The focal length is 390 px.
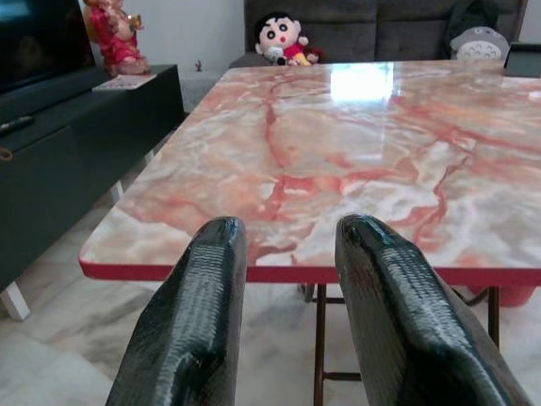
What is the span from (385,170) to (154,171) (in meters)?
0.27

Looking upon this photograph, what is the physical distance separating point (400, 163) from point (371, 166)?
33mm

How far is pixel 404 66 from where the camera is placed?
95.4 centimetres

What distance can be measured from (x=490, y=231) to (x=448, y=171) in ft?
0.38

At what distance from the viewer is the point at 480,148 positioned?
1.552 feet

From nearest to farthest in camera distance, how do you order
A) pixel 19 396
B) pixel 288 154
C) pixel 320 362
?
pixel 288 154 < pixel 320 362 < pixel 19 396

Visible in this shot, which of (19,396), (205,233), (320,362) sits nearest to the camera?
(205,233)

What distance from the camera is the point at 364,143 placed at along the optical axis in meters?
0.50

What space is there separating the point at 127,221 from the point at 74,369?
2.915 feet

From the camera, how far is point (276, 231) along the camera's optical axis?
13.11 inches

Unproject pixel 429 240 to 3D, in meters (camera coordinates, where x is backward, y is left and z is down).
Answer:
(-0.312, -0.129, 0.030)

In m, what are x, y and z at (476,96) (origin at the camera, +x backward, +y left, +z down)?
(-0.686, -0.368, -0.191)

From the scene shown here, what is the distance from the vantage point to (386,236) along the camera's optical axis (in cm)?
8.0

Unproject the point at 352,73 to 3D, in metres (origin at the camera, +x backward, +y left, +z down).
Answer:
(-0.902, -0.194, -0.308)

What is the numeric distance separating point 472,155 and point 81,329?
1.16 m

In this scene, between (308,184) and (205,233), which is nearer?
(205,233)

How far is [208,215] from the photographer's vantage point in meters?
0.36

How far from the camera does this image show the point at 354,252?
86 mm

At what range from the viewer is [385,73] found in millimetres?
889

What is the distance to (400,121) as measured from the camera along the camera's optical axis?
0.58 metres

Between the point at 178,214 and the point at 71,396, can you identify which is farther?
the point at 71,396

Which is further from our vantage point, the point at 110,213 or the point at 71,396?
the point at 71,396

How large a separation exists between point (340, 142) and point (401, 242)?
1.458 ft
